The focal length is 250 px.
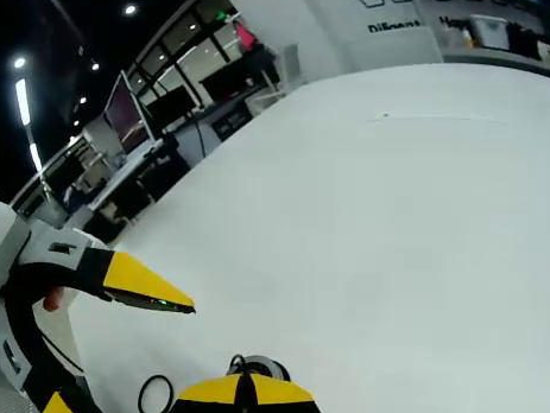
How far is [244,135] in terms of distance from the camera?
0.68 meters

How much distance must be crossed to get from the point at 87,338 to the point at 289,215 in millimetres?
340

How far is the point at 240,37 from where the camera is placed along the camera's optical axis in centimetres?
197.2

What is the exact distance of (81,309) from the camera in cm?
33.7

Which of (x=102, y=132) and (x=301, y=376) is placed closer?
(x=301, y=376)

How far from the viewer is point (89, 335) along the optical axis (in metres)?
0.26

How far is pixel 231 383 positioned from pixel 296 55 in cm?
215.7

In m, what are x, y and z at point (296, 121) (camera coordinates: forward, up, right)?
(0.583, 0.206, 0.054)

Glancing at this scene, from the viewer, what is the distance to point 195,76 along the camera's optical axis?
3.31 metres

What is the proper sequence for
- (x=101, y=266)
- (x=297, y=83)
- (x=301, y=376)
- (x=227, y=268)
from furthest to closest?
1. (x=297, y=83)
2. (x=227, y=268)
3. (x=301, y=376)
4. (x=101, y=266)

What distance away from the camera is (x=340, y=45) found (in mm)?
1543

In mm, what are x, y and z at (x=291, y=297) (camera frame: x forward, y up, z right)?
(190, -71, 14)

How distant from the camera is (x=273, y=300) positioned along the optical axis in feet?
0.64

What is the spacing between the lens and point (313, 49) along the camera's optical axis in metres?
1.69

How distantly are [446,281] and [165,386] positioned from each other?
0.24 m

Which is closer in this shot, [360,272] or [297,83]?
[360,272]

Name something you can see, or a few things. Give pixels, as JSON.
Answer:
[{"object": "loose rubber ring", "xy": [153, 396]}]

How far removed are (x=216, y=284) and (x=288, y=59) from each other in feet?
6.62
